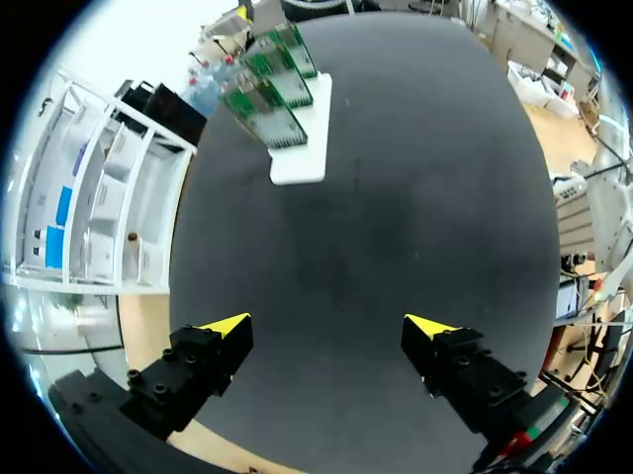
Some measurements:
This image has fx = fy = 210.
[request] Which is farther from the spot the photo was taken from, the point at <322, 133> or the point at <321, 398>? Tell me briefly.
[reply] The point at <322, 133>, by depth.
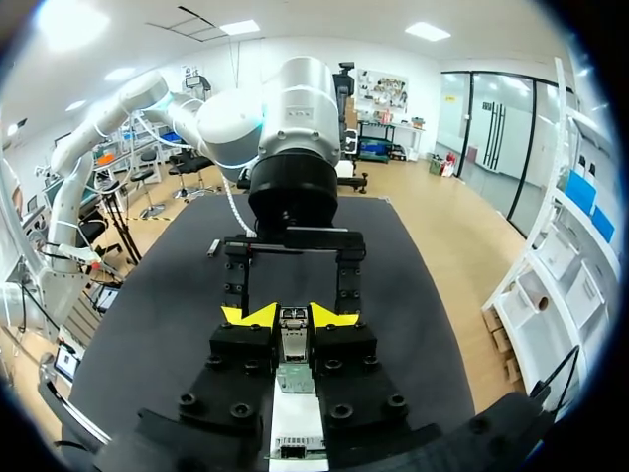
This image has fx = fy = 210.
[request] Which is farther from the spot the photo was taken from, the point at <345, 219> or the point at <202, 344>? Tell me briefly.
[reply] The point at <345, 219>, by depth.
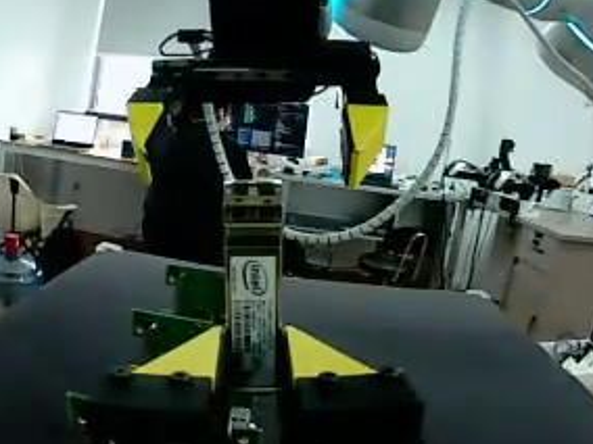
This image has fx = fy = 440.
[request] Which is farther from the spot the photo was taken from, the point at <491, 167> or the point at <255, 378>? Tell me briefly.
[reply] The point at <491, 167>, by depth.
